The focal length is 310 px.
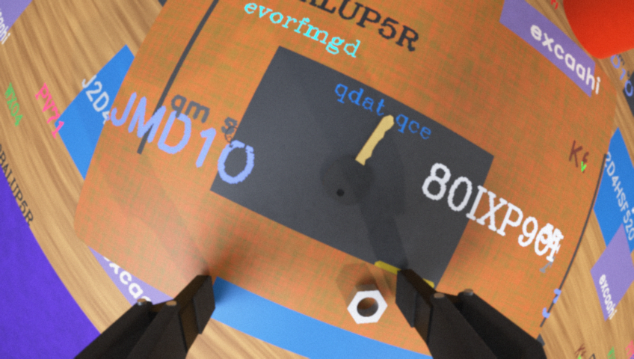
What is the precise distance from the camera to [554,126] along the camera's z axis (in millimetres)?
172

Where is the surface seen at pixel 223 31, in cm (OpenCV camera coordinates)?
(-5.3, -8.4, 16.1)

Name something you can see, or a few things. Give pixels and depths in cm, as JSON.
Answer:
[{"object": "nut", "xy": [369, 312], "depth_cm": 16.4}, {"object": "key", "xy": [354, 170], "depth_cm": 16.3}]

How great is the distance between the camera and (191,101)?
161 millimetres

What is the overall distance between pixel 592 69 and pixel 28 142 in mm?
432

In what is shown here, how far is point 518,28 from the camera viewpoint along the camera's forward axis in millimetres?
169

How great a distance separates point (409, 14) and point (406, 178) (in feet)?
0.322

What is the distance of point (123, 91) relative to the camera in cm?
15.9

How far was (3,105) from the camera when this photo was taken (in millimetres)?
154

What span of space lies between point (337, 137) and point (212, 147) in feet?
0.221

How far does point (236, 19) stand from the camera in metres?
0.161

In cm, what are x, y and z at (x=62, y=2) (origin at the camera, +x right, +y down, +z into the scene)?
(-19.1, -13.3, 15.5)

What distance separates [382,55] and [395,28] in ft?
0.068

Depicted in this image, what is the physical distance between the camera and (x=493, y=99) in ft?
0.555

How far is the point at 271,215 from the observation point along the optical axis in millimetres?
165
